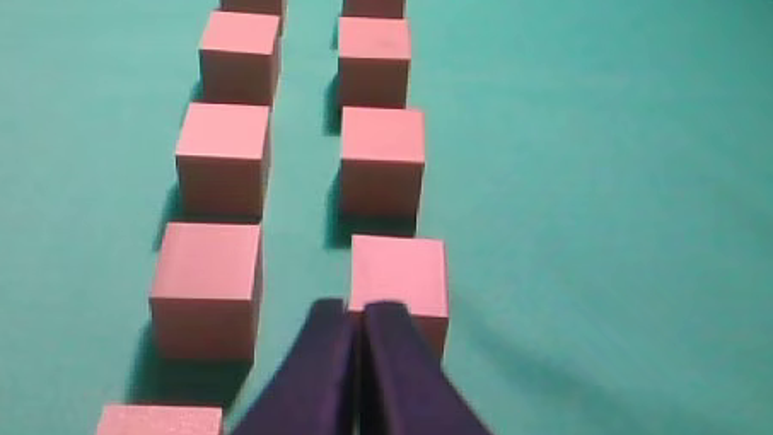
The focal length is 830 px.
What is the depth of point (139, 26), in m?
0.389
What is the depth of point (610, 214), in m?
0.308
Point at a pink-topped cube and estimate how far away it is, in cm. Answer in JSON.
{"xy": [241, 41], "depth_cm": 34.4}
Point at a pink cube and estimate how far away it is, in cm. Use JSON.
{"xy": [207, 285], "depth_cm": 23.9}
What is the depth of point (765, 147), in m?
0.348
